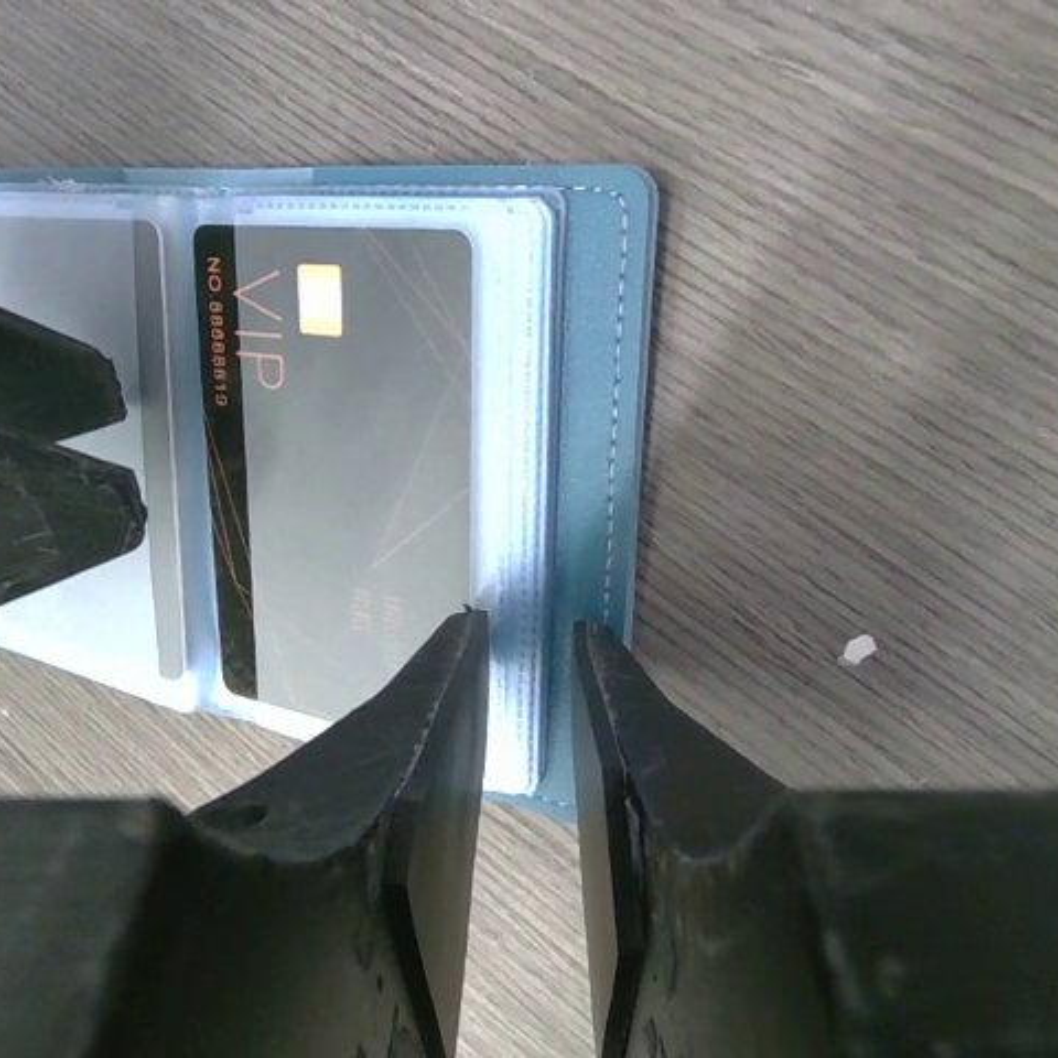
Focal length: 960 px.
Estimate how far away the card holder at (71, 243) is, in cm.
17.0
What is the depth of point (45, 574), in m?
0.138
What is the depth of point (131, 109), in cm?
17.4
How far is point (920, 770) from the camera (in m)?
0.136
